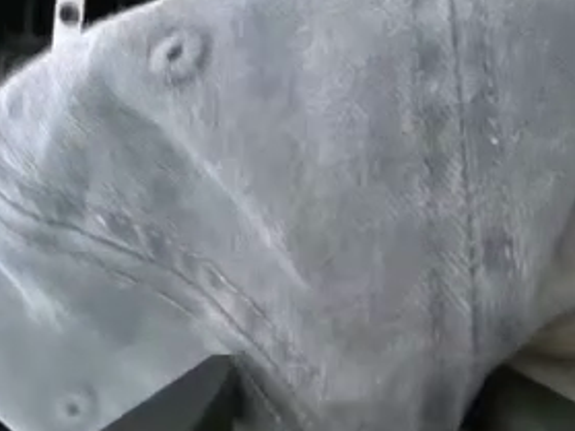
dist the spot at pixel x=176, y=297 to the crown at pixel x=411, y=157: 43 millimeters
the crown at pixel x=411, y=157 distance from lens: 92 millimeters
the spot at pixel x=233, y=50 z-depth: 101 millimeters
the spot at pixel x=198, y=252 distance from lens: 103 millimeters
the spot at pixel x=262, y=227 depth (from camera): 96 millimeters
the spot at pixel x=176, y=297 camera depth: 106 millimeters
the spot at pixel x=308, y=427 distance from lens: 96 millimeters
